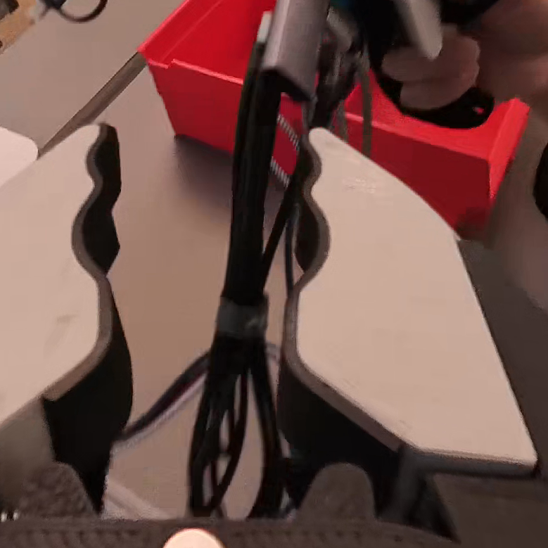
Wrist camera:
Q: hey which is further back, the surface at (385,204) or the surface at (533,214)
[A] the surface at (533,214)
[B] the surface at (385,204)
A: A
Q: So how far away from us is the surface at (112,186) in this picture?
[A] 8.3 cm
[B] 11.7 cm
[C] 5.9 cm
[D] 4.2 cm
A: B
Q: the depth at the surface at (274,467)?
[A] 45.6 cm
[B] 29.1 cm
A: B
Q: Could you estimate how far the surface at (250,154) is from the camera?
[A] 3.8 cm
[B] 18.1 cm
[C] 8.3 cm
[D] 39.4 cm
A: B
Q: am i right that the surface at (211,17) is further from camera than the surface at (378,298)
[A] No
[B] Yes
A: B
